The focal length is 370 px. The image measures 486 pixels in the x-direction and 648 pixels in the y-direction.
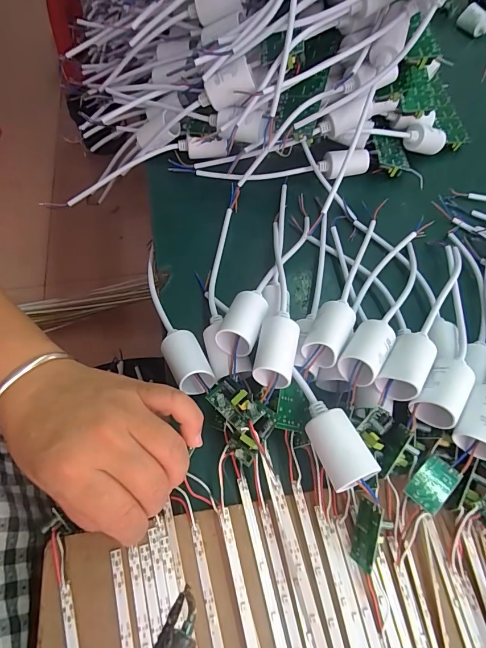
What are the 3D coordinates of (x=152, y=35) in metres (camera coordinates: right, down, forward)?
(-0.098, -0.313, 0.399)

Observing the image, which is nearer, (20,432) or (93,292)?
(20,432)

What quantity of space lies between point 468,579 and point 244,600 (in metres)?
0.14

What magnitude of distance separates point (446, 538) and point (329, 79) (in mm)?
403

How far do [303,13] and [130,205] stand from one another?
1.25 meters

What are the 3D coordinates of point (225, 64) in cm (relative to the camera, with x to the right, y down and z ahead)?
(-1.6, -23.1, 32.8)

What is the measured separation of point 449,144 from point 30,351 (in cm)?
49.0

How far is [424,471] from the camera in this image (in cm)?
24.3

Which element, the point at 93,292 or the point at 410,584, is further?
the point at 93,292

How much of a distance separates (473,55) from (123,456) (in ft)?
2.58

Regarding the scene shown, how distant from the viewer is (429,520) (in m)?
0.24

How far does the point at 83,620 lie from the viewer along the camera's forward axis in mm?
207

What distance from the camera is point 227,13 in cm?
34.1

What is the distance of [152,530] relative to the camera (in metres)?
0.23

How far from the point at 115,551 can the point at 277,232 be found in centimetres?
28.6

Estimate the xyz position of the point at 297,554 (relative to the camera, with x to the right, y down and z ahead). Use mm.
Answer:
(33, 138, 220)

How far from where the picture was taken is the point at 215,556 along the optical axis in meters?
0.23

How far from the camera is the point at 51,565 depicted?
8.64 inches

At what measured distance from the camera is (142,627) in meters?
0.21

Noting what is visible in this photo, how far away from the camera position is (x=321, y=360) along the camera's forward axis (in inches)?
10.50

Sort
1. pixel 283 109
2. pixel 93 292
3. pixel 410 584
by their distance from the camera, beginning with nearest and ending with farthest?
pixel 410 584 < pixel 283 109 < pixel 93 292

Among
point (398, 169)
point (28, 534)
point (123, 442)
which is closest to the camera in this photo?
point (123, 442)

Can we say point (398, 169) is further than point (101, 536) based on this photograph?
Yes
